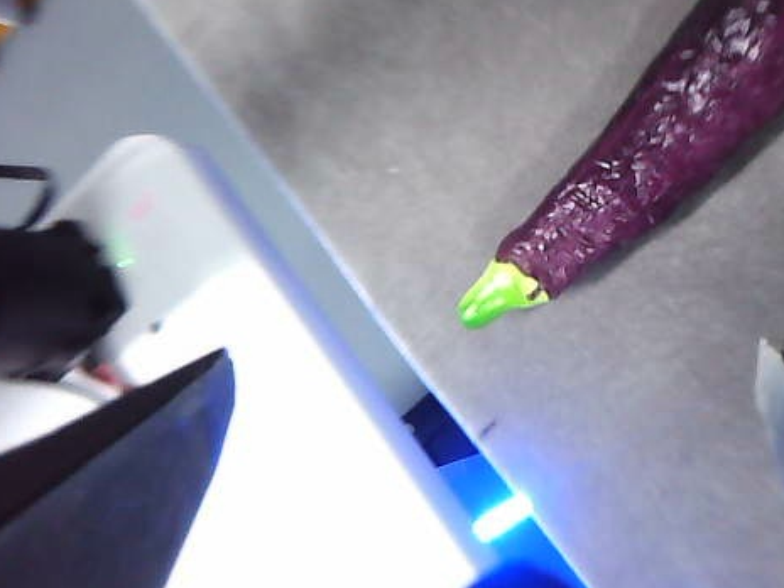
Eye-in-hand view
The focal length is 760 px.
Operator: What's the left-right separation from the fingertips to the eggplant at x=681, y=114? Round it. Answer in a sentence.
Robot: Taken left-right from the claw, the eggplant at x=681, y=114 is located 2 in right.
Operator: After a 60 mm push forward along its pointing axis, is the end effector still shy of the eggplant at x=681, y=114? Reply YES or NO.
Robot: YES
